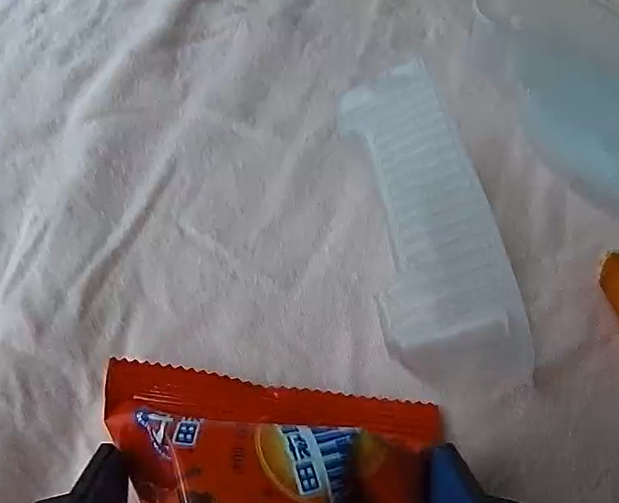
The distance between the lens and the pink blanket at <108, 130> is 17.6 cm.
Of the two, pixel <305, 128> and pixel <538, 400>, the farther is pixel <305, 128>.
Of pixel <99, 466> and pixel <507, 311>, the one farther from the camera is pixel <507, 311>.
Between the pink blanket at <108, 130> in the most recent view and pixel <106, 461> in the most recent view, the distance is 12.5 cm.
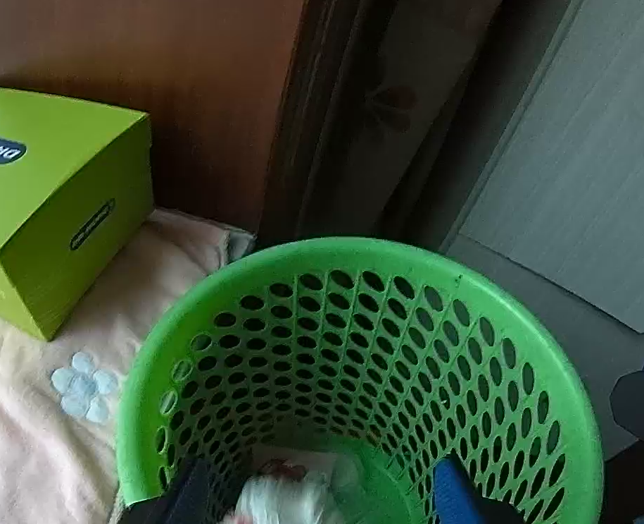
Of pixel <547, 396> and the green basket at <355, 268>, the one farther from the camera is the green basket at <355, 268>.
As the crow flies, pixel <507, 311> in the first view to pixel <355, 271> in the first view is 4.6 cm.
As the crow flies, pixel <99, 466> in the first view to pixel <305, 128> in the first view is 12.6 cm.
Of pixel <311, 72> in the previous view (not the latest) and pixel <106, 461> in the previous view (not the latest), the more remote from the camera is pixel <311, 72> in the previous view (not the latest).
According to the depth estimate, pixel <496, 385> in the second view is 29.3 cm from the camera.
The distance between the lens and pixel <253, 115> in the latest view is 28.3 cm.
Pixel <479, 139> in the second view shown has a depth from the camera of 53.0 cm.
